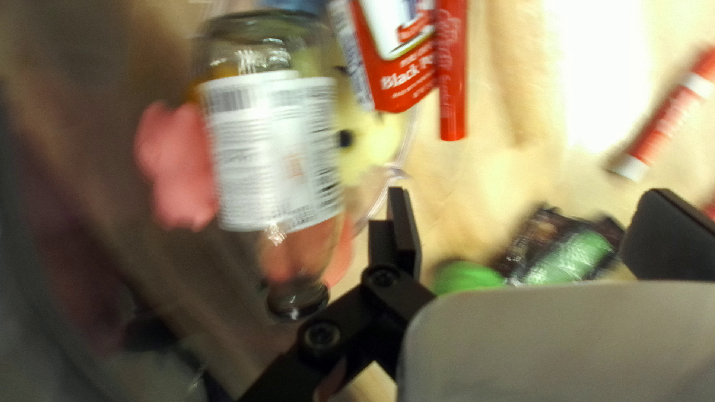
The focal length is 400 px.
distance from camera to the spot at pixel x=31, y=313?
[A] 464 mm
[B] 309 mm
[B]
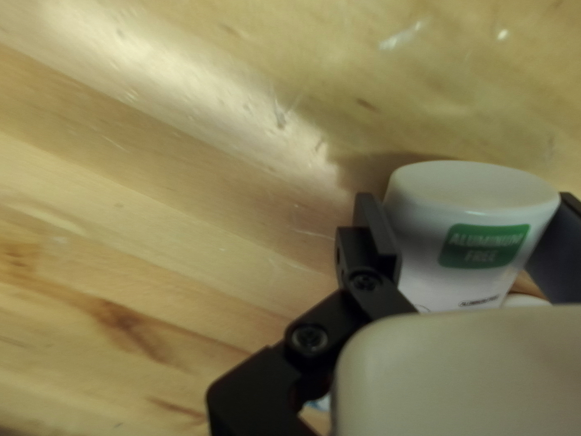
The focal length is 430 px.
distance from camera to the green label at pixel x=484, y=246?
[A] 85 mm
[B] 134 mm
[B]
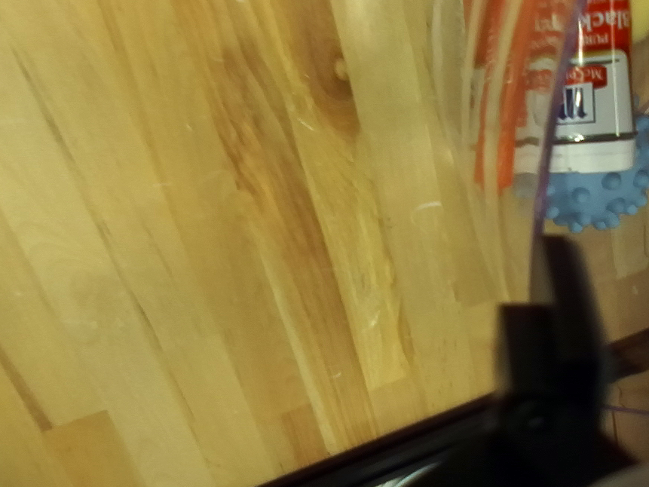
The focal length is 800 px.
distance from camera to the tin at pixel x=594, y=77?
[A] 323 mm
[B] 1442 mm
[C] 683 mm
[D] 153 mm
[A]
